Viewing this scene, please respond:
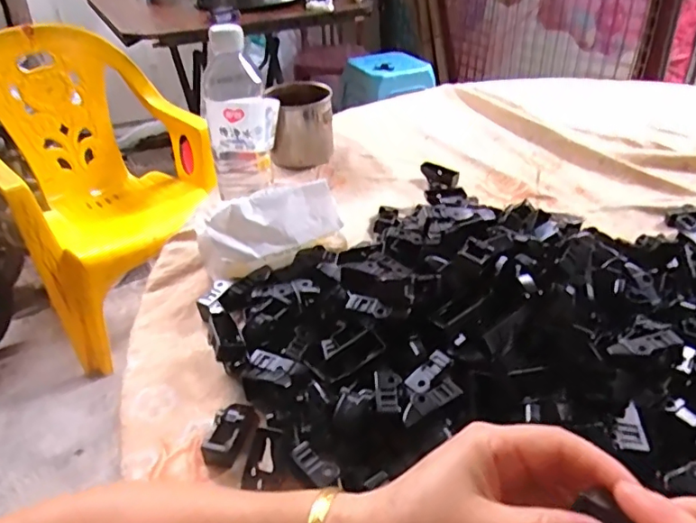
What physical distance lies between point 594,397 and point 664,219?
330mm

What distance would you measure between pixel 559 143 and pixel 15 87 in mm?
1267

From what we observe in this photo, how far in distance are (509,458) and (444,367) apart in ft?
0.444

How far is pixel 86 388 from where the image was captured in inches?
55.66

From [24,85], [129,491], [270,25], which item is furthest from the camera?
[270,25]

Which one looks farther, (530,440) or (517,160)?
(517,160)

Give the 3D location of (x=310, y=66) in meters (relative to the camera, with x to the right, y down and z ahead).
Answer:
(-0.185, -0.965, 2.662)

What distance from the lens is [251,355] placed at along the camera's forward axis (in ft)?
1.412

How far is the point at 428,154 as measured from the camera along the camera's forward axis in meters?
0.769

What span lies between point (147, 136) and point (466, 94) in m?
1.947

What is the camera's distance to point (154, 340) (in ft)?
1.548

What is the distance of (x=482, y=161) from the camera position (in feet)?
2.409

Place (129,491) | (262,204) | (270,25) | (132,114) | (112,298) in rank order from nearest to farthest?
(129,491)
(262,204)
(112,298)
(270,25)
(132,114)

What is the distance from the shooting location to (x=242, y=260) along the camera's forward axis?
502 millimetres

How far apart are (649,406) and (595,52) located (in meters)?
2.346

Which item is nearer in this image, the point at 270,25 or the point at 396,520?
the point at 396,520

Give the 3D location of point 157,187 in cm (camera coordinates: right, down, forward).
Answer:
(-54.8, -21.4, 154.8)

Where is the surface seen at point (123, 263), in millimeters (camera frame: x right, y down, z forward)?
(-546, 5, 1313)

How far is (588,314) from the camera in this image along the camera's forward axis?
419 mm

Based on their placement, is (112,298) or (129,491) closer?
(129,491)

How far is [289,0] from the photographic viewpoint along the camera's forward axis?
1.938 meters

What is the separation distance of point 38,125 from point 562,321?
148.8 cm

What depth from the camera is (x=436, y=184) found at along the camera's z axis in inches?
26.90
